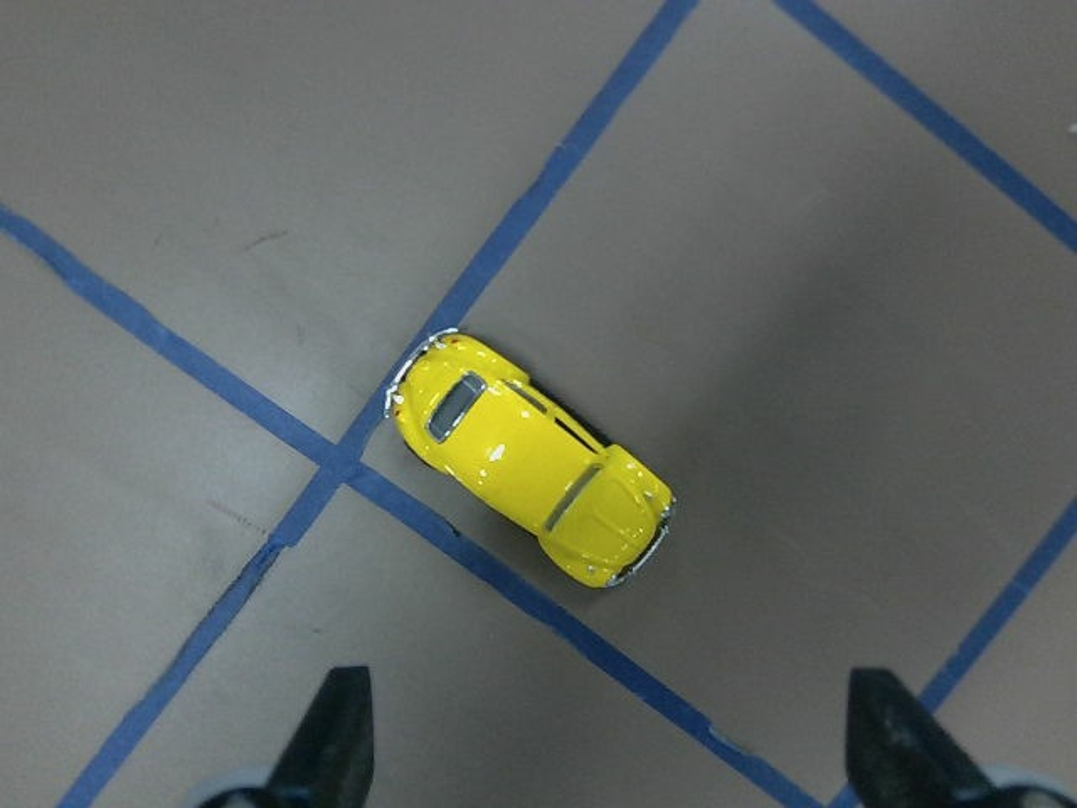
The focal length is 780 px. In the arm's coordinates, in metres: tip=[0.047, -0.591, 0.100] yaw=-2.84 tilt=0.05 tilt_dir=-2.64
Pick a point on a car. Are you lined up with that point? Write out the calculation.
Car: pixel (537, 478)
Spot straight below the gripper: (571, 558)
Offset right in the image ≈ -0.010 m
Offset up in the image ≈ 0.026 m
Image right, in the arm's axes = (cos(yaw), sin(yaw)) = (cos(-2.84), sin(-2.84)) = (-0.955, -0.297)
Image up, in the arm's axes = (-sin(yaw), cos(yaw)) = (0.297, -0.955)
Move = offset right * image right + offset up * image up = -0.010 * (-0.955, -0.297) + 0.026 * (0.297, -0.955) = (0.017, -0.022) m
Goal = tip + move = (0.047, -0.591) + (0.017, -0.022) = (0.064, -0.613) m
Length of the move = sqrt(0.017^2 + (-0.022)^2) = 0.028 m
Lined up (within 0.02 m)? 0.028 >= 0.02, so no
